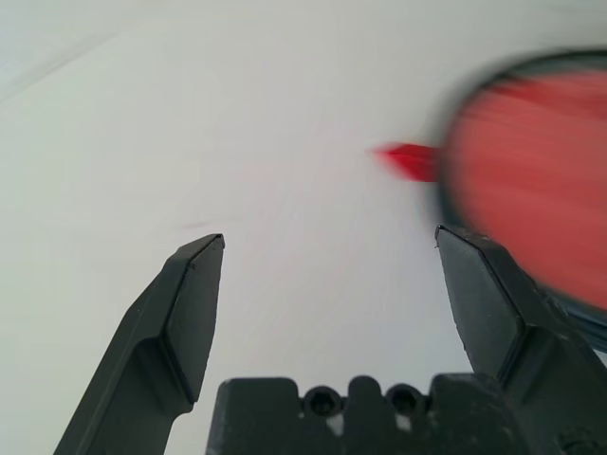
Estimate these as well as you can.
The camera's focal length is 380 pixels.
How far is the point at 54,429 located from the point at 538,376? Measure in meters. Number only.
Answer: 0.186
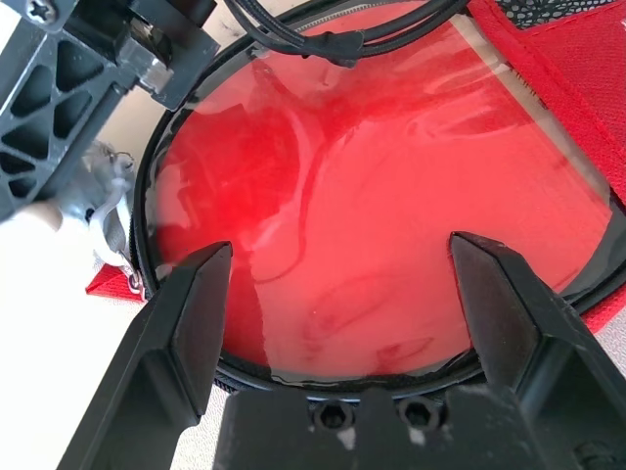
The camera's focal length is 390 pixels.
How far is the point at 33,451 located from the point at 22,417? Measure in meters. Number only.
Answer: 0.015
